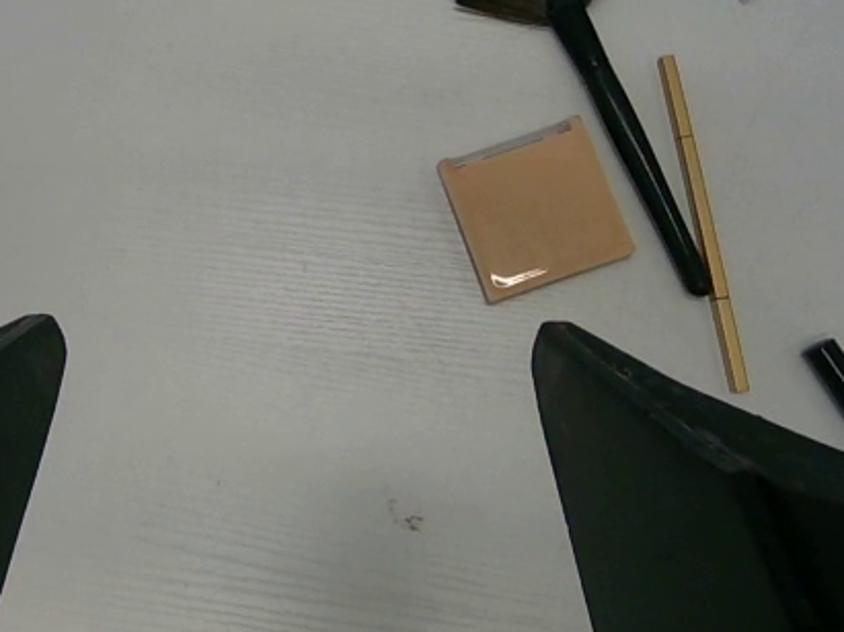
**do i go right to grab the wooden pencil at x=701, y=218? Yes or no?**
Yes

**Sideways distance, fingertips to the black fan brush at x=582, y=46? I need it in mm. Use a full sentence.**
Measured sideways from the fingers, the position of the black fan brush at x=582, y=46 is 119 millimeters right.

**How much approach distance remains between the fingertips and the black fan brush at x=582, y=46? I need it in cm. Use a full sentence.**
Ignoring sideways offset, the black fan brush at x=582, y=46 is ahead of the fingertips along the tool axis by 21.5 centimeters.

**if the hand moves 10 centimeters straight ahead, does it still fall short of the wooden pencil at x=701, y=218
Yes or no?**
Yes

